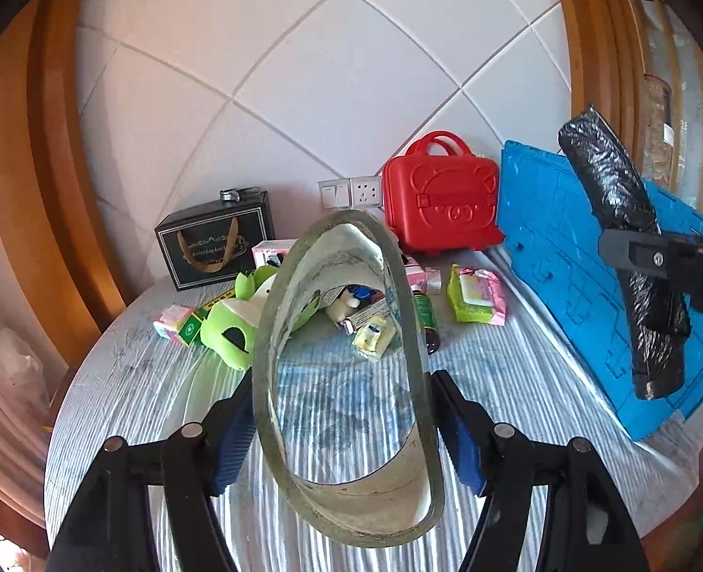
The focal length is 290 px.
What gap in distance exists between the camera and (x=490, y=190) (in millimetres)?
585

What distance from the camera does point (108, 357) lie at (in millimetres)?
438

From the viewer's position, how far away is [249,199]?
23.43 inches

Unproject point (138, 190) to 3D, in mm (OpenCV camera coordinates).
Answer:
(-547, -254, 571)

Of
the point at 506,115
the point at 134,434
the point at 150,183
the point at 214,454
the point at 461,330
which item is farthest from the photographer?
the point at 506,115

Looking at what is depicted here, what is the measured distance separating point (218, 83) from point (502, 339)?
31.18 inches

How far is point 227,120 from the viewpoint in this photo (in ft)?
1.81

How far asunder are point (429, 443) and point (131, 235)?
0.85 metres

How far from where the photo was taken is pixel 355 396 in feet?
1.23

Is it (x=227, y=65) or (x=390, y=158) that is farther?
(x=390, y=158)

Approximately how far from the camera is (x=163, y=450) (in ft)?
0.20

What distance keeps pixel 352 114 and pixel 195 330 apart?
0.58 metres

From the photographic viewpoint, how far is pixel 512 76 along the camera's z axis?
583mm

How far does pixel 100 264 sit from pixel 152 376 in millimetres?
395

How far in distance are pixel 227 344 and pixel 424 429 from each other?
0.34 meters

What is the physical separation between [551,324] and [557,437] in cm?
22.9

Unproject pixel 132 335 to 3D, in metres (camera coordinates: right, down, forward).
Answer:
(-0.479, 0.104, 0.495)

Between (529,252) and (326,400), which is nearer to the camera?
(326,400)

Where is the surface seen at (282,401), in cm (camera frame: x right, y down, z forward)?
(-9.5, 15.9, 36.9)

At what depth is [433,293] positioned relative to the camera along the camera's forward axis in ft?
1.79

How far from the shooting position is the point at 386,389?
0.38 m

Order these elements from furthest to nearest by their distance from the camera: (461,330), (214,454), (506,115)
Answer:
(506,115)
(461,330)
(214,454)

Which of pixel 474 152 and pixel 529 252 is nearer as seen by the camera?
pixel 529 252
